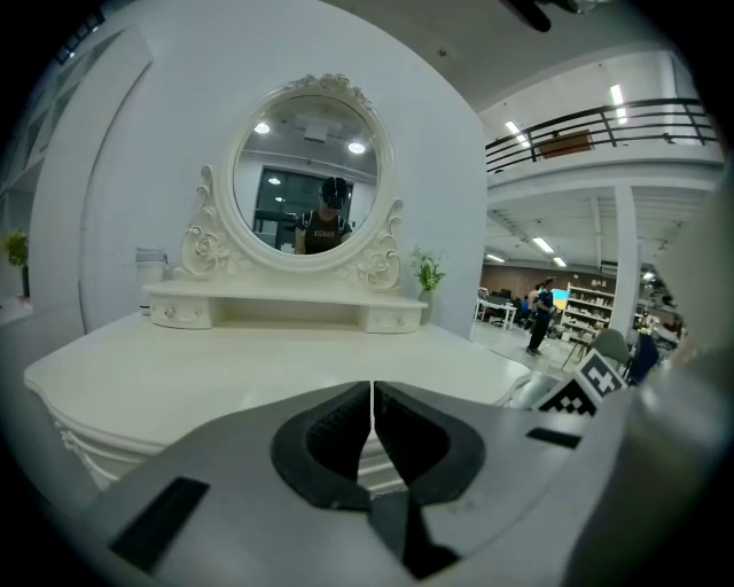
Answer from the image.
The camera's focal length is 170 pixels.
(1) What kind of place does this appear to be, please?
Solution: It is an indoor space with a furnished corner that opens onto a large, workshop-like or office-like room.
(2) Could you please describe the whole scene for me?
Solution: A dark-jawed gripper points towards a cream dressing table with carved decoration, a mirror and small drawers, set against a pale wall. A vase with greenery stands at the right end of the table, and a person wearing a dark cap is reflected in the glass. To the right, a large open room has shelves, desks, people and a railed upper level.
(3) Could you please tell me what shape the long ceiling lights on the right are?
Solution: They are long, narrow, straight strips.
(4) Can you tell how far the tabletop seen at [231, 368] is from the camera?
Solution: 21.2 centimetres
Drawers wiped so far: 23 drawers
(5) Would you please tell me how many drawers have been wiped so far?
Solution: So far, 23 drawers have been wiped.
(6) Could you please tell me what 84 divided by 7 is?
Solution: 84 divided by 7 is 12.
